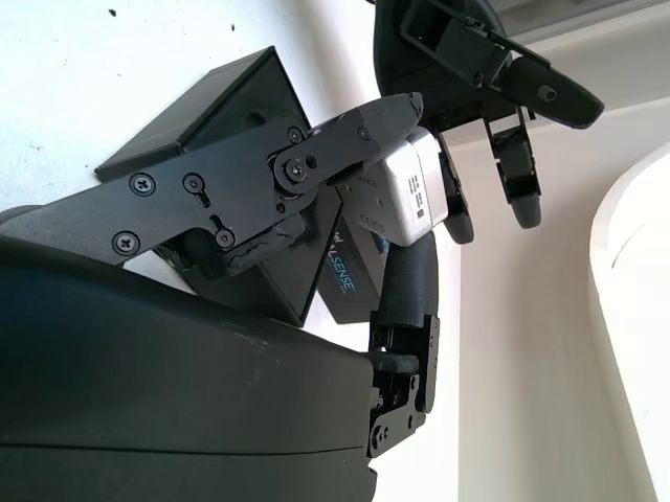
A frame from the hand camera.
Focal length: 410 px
In camera coordinates, the point at x=120, y=104 has a depth of 147 millimetres.
distance from the point at x=243, y=424 to the point at x=628, y=230 is roughly 1046 millimetres
Between the point at x=500, y=77 and the point at x=495, y=312, the one that comes first in depth is the point at x=500, y=77.
The real-world distance between the point at x=654, y=287 and the point at x=500, y=77 is approximately 831 millimetres.
Seen from the camera, the point at x=243, y=424 lies at a depth of 68 millimetres.
The point at x=568, y=279 sits 861 millimetres from the camera.
The camera is separated from the point at x=628, y=230 by 892 millimetres.
In this image, the depth of the point at x=654, y=287 is roughly 817 millimetres.
